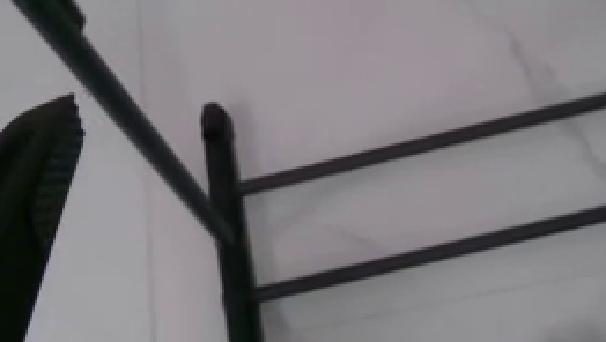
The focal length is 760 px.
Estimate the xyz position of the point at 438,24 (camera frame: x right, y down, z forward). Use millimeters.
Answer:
(186, -201, 1018)

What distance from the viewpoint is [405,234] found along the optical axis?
895 mm

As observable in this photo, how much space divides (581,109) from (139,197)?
22.47 inches

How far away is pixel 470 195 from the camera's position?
0.90 m

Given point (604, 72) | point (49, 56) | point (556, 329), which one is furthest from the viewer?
point (49, 56)

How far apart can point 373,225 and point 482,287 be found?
146 millimetres

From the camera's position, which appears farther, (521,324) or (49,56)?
(49,56)

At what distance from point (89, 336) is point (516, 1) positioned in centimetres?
70.5

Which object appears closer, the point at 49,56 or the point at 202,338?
the point at 202,338

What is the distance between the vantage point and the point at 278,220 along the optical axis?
932 millimetres

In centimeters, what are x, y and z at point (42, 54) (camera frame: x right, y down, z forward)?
(-38.7, -17.5, 111.5)

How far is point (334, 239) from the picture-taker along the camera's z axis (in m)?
0.91

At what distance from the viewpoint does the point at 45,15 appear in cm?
50.0

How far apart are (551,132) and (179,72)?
0.51 metres

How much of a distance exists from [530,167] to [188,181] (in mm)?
419

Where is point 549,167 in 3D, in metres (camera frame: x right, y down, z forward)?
(0.297, -0.004, 0.899)

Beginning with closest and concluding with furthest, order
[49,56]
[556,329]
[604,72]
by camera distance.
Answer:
[556,329]
[604,72]
[49,56]

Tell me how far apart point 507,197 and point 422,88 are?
186 mm

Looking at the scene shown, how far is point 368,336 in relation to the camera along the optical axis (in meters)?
0.85

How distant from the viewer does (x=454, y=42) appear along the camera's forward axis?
1000mm

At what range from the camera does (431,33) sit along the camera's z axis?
101.3 cm

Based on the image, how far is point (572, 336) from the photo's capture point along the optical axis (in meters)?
0.81
